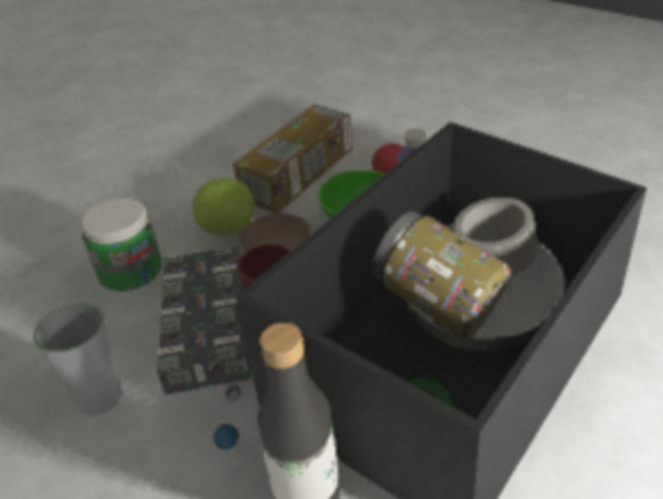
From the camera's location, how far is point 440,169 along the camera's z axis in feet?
2.943

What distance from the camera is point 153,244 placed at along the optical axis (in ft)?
3.054

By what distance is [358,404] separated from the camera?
0.638 m

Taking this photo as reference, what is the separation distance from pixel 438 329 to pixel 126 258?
399 millimetres

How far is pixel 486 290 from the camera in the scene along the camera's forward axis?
68.4 centimetres

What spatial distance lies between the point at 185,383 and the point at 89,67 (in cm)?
87.8

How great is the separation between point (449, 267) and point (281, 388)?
224mm

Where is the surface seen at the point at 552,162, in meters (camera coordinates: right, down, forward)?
(0.262, -0.102, 0.806)

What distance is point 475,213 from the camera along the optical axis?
84.1 centimetres

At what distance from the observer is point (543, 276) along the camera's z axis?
835 mm

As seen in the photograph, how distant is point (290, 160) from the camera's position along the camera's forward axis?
1022 millimetres

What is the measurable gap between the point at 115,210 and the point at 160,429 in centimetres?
28.6

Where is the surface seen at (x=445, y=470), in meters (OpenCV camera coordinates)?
(0.098, 0.186, 0.606)

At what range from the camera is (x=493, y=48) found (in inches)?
55.51

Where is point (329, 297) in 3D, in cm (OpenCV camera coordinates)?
(-0.1, 5.2, 79.5)

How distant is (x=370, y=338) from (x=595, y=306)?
26.2cm

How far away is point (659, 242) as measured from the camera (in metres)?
0.928
